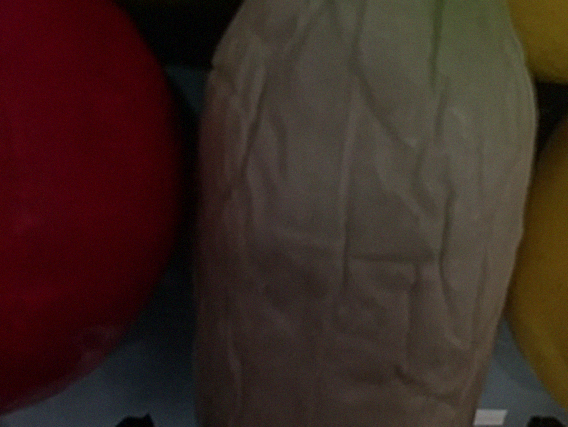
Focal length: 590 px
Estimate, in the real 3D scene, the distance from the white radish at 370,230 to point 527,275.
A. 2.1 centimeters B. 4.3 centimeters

B. 4.3 centimeters

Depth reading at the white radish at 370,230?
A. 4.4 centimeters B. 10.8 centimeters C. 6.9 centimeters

C. 6.9 centimeters

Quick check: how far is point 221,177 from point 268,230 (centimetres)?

1.0 centimeters

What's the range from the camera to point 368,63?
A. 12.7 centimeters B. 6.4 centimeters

B. 6.4 centimeters

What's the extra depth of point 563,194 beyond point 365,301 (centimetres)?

2.2 centimeters

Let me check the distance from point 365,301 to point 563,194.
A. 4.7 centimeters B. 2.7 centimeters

A. 4.7 centimeters

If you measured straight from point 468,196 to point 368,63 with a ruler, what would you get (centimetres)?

2.0 centimeters

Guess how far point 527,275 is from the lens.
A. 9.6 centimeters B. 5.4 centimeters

A. 9.6 centimeters

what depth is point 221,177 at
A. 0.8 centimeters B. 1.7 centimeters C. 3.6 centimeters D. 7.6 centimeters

D. 7.6 centimeters

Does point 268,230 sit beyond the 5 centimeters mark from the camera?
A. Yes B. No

A. Yes

